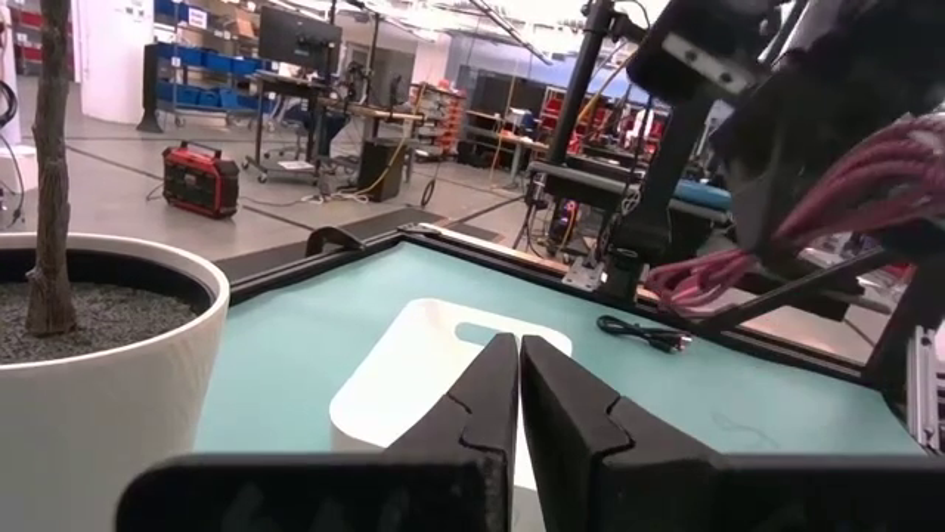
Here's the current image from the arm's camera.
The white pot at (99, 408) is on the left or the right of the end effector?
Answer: Left, I think.
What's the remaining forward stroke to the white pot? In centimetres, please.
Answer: Approximately 4.0 centimeters.
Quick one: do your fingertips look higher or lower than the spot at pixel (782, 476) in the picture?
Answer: The fingertips are higher in the picture.
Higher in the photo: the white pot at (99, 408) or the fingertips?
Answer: The fingertips are higher in the photo.
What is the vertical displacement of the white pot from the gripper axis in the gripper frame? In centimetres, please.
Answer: That's 4.5 centimeters down, gripper frame.
